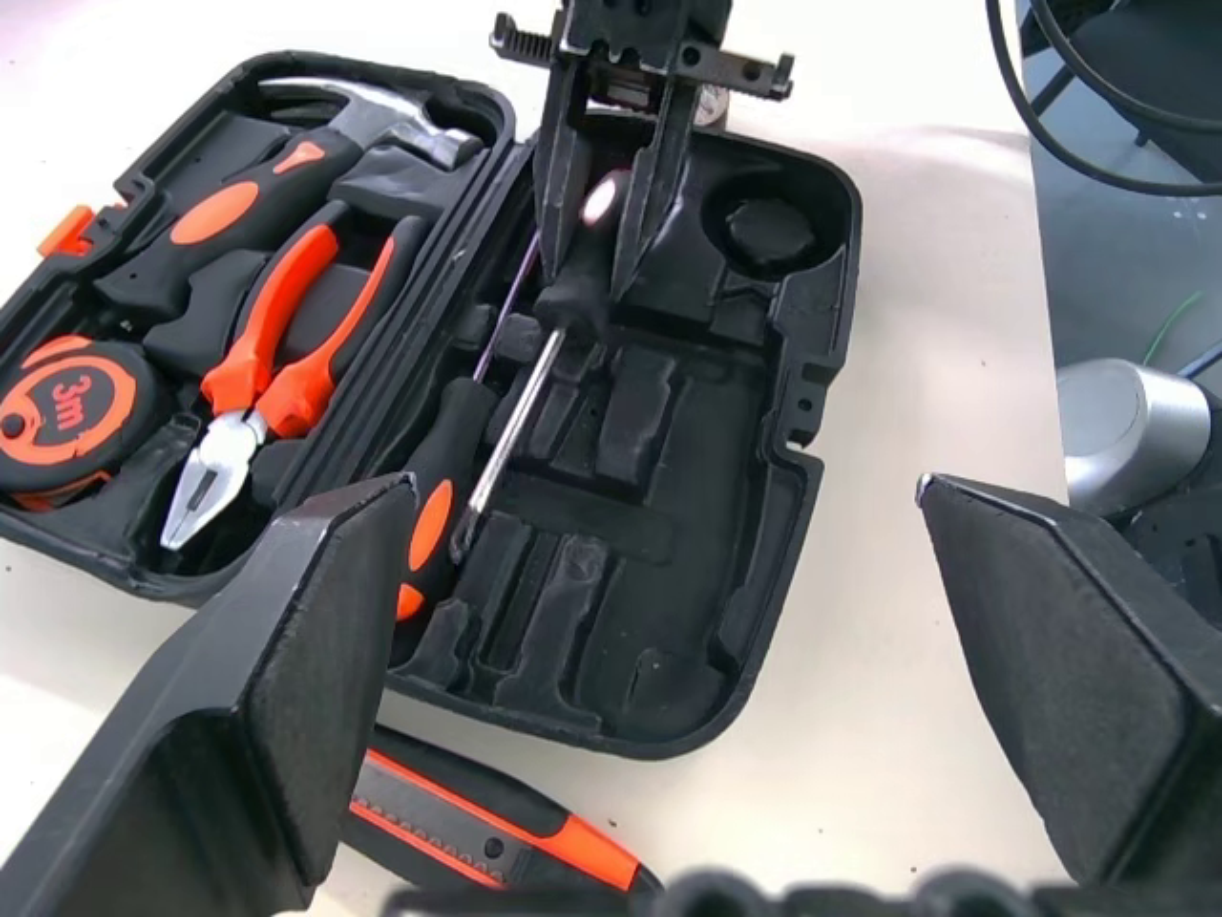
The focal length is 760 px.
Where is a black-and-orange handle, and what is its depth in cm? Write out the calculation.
Pixel: (264, 201)
Edges: (121, 309), (352, 139)
Apparent span = √((352 − 121)² + (309 − 139)²) = 287 px
Physical span ≈ 11.4 cm
Distance from the camera = focal length × physical span ÷ apparent span = 760 × 11.4 ÷ 287 = 30.2 cm
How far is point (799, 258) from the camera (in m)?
0.294
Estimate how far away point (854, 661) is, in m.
0.236
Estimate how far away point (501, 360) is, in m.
0.265
